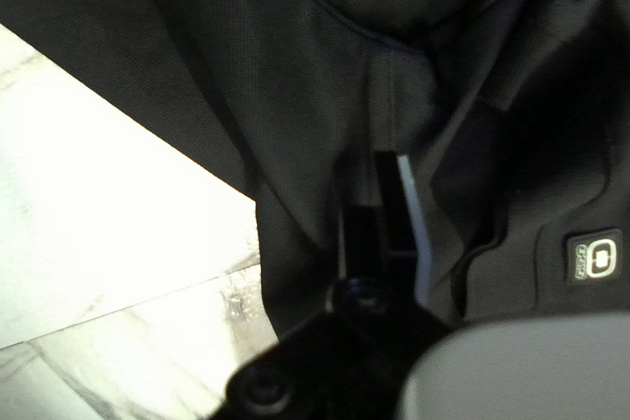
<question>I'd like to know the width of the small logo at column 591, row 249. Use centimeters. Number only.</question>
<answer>2.2</answer>
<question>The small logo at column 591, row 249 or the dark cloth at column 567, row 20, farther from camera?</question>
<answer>small logo</answer>
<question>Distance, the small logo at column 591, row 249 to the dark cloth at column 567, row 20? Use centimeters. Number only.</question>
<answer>9.7</answer>
